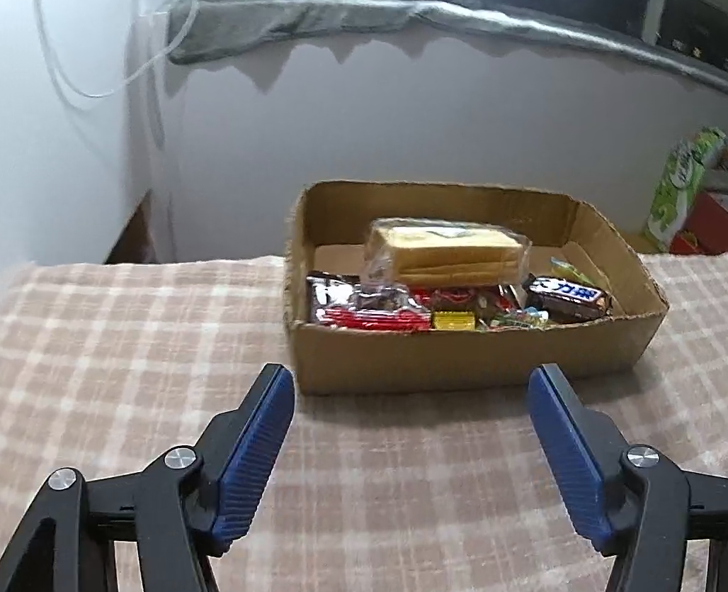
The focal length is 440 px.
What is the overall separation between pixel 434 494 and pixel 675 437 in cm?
17.6

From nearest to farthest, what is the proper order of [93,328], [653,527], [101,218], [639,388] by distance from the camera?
1. [653,527]
2. [639,388]
3. [93,328]
4. [101,218]

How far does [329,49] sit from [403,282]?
503 millimetres

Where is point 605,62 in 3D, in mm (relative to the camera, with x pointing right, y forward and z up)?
(442, 634, 432)

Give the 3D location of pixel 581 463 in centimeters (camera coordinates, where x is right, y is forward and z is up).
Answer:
(4.4, 7.8, -3.6)

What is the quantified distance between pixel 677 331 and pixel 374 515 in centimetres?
30.3

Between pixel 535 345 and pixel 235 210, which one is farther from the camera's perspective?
pixel 235 210

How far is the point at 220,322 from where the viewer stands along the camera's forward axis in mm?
308

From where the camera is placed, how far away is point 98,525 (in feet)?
0.218

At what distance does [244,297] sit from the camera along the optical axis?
0.329 m

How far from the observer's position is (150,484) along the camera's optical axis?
7.1 centimetres

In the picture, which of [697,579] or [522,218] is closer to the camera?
[697,579]

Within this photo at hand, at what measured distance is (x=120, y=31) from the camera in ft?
1.618

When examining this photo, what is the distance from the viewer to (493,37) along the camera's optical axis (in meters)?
0.608

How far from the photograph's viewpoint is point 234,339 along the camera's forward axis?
298mm

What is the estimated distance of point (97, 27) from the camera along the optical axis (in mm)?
424

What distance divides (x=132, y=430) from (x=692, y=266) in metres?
0.551

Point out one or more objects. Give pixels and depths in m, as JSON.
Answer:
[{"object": "shallow cardboard box", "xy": [477, 354], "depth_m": 0.240}]
